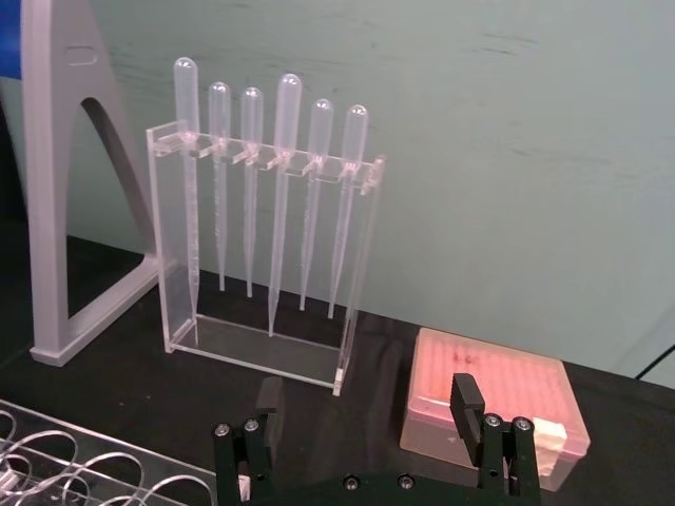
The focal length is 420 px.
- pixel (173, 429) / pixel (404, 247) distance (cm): 50.7
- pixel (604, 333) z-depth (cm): 71.3
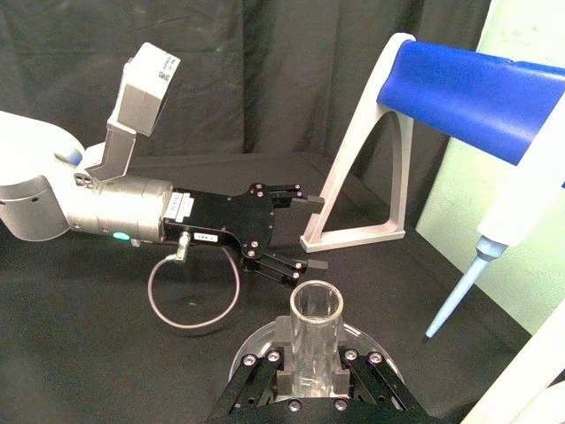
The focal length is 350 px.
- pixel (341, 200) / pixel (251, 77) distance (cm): 31.1
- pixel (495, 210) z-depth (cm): 23.3
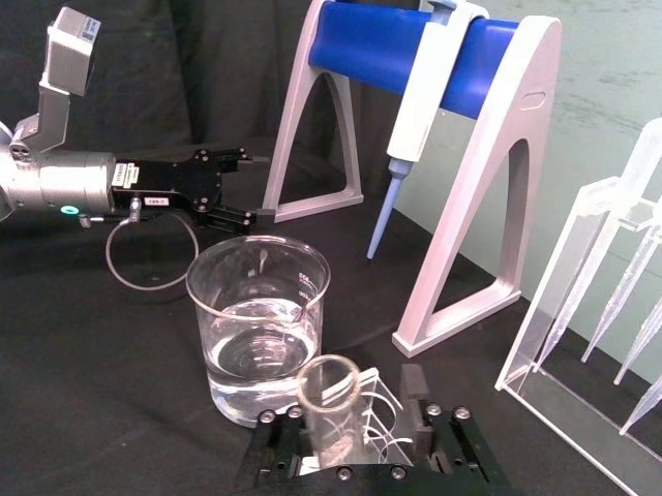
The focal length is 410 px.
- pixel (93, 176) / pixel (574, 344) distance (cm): 48.0
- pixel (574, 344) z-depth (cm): 39.9
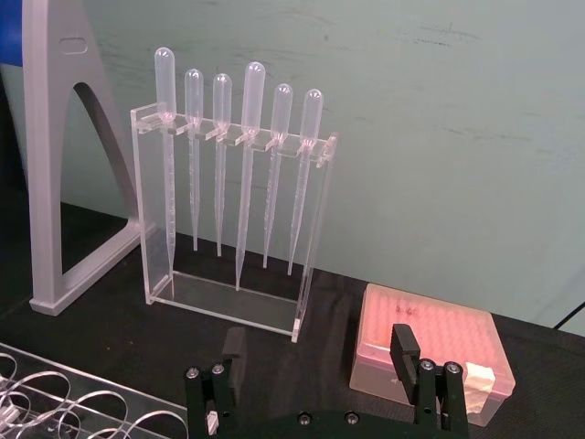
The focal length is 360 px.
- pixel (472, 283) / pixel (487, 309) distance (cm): 7.6
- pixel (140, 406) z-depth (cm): 26.6
